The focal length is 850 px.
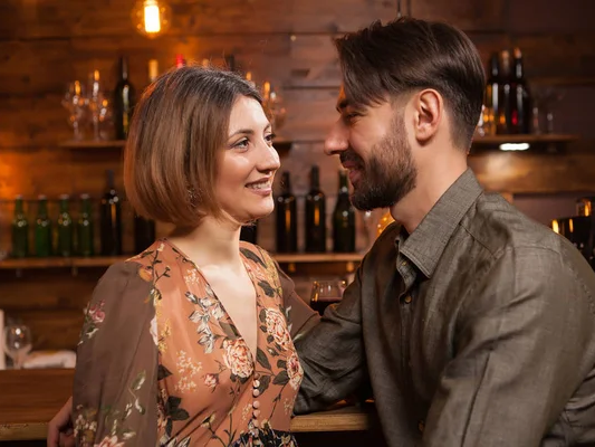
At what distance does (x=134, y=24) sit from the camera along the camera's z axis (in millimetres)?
3785

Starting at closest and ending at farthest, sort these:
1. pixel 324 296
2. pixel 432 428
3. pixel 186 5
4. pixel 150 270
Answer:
pixel 432 428
pixel 150 270
pixel 324 296
pixel 186 5

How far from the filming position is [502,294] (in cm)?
131

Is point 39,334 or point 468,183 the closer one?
point 468,183

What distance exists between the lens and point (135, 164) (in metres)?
1.65

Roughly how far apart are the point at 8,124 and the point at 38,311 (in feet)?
3.07

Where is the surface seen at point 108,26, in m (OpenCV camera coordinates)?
(-0.92, -0.97, 4.17)

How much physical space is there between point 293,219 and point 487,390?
112 inches

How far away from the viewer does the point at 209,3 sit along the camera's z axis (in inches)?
163

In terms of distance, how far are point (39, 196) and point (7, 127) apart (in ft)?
1.23

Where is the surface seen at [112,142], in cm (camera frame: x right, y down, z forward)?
(-86, -37, 393)

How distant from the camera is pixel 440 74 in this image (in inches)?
61.5

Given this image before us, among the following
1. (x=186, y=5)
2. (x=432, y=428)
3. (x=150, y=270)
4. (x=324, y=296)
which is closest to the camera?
(x=432, y=428)

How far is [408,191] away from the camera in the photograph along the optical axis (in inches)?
62.7

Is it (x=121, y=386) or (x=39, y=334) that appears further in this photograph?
(x=39, y=334)

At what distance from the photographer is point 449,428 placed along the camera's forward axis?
1270 mm

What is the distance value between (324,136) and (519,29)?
3.66 ft

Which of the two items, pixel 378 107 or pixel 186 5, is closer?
pixel 378 107

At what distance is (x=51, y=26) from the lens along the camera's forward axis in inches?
164

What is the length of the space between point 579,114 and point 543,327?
10.6 ft

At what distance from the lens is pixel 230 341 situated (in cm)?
158

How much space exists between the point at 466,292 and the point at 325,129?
2849 millimetres

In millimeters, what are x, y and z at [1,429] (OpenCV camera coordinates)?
(-572, 398, 1645)
